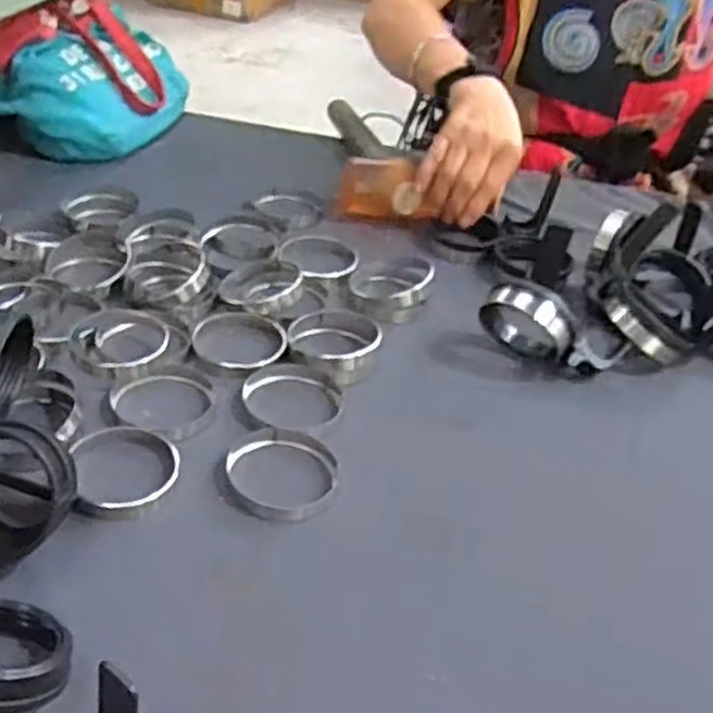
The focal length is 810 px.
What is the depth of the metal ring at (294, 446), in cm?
52.1
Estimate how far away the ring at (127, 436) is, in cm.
50.5
